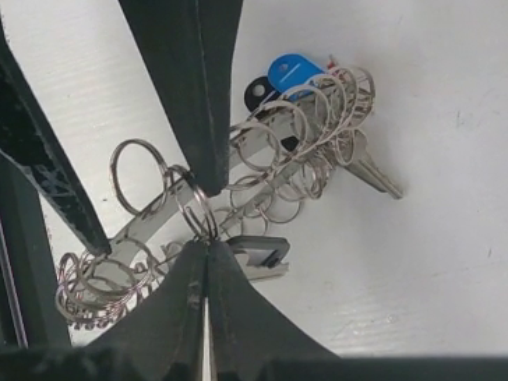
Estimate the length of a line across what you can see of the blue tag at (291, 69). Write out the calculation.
Real size ≈ 2.2 cm
Edges: (269, 81), (309, 61)
Apparent size = √((309 - 269)² + (81 - 61)²) = 45 px
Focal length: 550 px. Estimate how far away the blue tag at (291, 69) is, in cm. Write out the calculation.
Depth = focal length × real size / apparent size = 550 × 2.2 / 45 = 26.9 cm
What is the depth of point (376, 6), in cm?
27.6
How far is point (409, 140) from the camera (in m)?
0.273
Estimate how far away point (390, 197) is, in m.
0.275
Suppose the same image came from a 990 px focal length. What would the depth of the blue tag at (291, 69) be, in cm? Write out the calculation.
Depth = focal length × real size / apparent size = 990 × 2.2 / 45 = 48.4 cm
